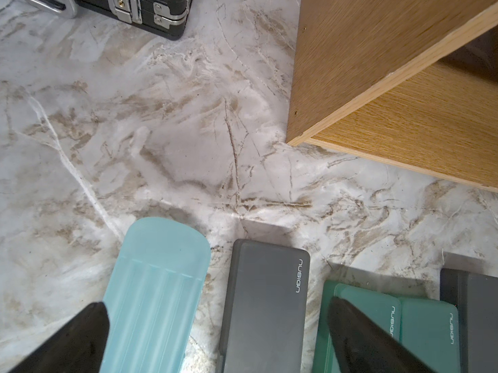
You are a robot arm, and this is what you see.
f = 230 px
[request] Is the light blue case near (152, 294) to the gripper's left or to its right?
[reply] From what I can see, left.
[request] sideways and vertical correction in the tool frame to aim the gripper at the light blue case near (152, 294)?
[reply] Move 2.1 inches left and 2.9 inches down.
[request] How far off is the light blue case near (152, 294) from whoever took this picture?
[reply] It's about 7.4 inches away.
